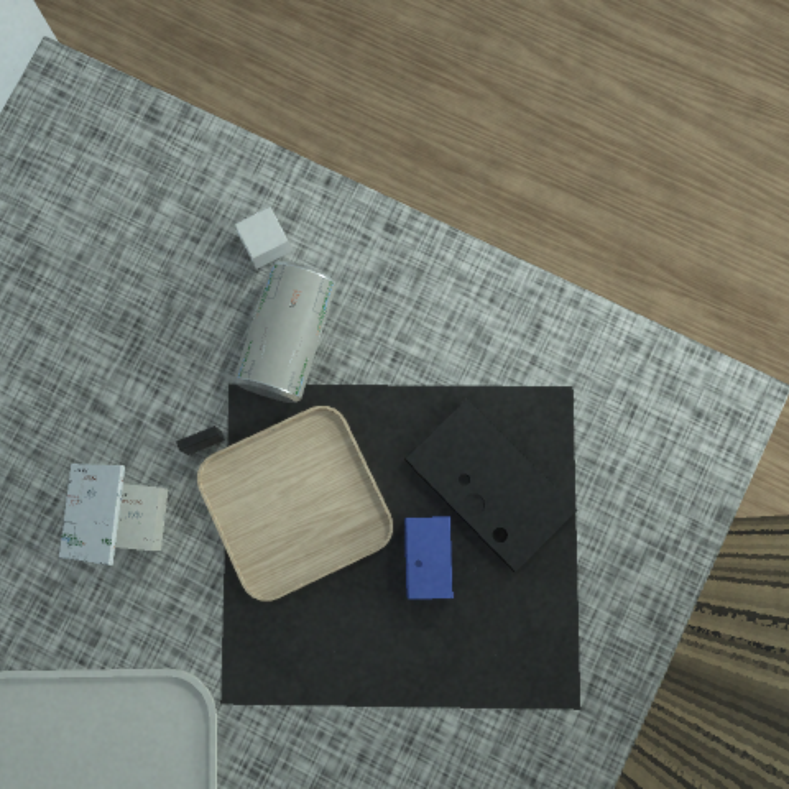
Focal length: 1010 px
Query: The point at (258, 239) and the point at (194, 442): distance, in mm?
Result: 205 mm
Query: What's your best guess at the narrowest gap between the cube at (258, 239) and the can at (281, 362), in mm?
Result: 14 mm
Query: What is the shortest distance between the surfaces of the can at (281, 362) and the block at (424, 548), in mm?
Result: 148 mm
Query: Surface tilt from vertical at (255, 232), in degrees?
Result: 90 degrees
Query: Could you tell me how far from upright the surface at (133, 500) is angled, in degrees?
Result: 90 degrees
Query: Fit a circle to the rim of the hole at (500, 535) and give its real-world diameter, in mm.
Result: 14 mm
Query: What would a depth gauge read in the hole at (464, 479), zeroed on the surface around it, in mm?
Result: 9 mm
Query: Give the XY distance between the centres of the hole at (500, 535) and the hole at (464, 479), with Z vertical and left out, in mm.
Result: 61 mm
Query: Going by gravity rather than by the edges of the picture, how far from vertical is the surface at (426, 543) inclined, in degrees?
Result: 90 degrees
